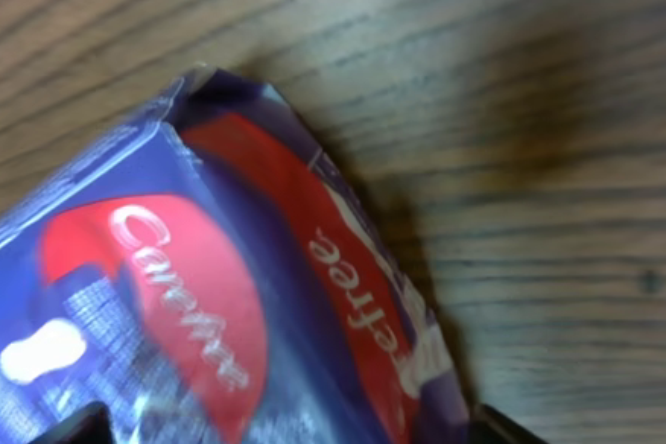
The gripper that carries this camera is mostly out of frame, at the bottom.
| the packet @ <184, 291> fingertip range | 33 mm. |
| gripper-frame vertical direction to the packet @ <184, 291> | Up. |
